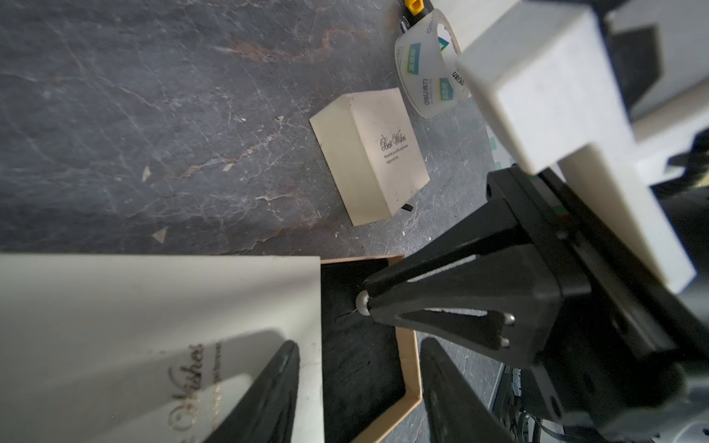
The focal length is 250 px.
Q: Say the move that gets the fingers lined up with the beige box @ (x=363, y=130). (in cm)
A: 0.4 cm to the right, then 6.2 cm up.
Q: Calculate the gripper-frame translation, excluding approach, that aligns the gripper with the white tape roll @ (x=427, y=50). (in cm)
A: 7.7 cm to the right, then 11.7 cm up.
Q: Compute the distance along the gripper's forward axis from the finger tips to the white tape roll @ (x=427, y=50). (in cm)
A: 25.7 cm.
